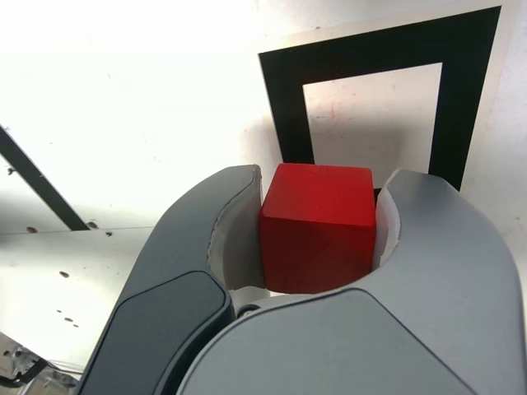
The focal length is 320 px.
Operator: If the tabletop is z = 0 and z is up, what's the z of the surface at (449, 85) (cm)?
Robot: Its height is 0.0 centimeters.
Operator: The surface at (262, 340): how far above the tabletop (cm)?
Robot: It's 12.8 centimeters up.
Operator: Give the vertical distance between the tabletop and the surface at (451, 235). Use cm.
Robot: Its height is 9.8 centimeters.
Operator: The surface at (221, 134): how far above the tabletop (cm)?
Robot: It's 0.0 centimeters up.
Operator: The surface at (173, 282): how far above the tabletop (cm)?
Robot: Its height is 11.5 centimeters.
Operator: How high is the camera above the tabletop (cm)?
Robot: It's 15.2 centimeters up.
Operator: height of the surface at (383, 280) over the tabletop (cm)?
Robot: It's 11.3 centimeters up.
